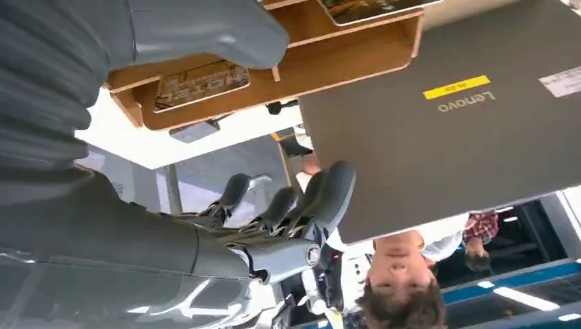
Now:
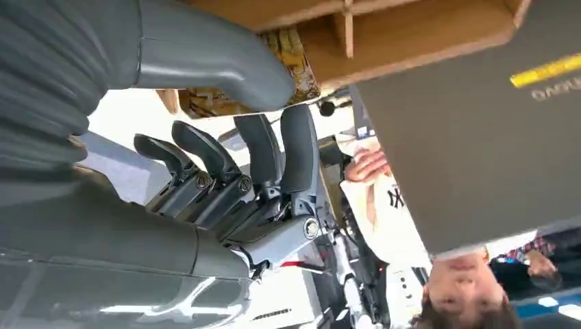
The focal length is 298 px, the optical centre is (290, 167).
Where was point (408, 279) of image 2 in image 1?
[362, 265]
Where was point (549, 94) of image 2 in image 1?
[451, 108]
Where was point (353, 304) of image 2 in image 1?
[310, 289]
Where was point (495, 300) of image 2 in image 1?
[423, 283]
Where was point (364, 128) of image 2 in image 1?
hidden
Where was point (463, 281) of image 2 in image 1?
[397, 267]
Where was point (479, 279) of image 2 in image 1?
[410, 265]
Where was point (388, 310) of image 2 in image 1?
[342, 295]
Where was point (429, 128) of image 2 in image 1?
[354, 133]
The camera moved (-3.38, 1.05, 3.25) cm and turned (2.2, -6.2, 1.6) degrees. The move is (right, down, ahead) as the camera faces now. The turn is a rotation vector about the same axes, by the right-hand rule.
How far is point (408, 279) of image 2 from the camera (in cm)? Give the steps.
Match in image 1: (362, 265)
Lens distortion: small
With the camera's turn undone = (362, 265) rotated by (-2.2, 6.2, -1.6) degrees = (401, 279)
Shift in x = 401 − 408 = -7 px, too small to triangulate
Depth ≈ 185.0 cm
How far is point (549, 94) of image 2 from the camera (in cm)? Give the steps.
Match in image 1: (451, 108)
Lens distortion: small
With the camera's turn undone = (451, 108) rotated by (-2.2, 6.2, -1.6) degrees = (492, 111)
Shift in x = 492 − 549 = -57 px
Pixels from centre = 492 − 290 = 202 px
Depth = (focal length × move right − pixels from centre × move ahead) ÷ shift = (298 × (-3.38) − 202 × 3.25) ÷ (-57) = (-1007.24 − 656.5) ÷ (-57) = -1663.74 ÷ (-57) = 29.2 cm
